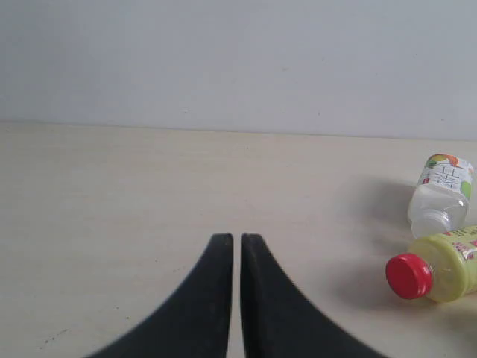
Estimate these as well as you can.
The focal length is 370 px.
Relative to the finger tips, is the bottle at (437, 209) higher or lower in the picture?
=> higher
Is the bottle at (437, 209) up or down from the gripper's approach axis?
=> down
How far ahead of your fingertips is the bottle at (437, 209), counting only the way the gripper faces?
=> approximately 0.287 metres
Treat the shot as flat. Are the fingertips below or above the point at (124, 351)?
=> above
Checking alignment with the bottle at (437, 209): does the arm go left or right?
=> right
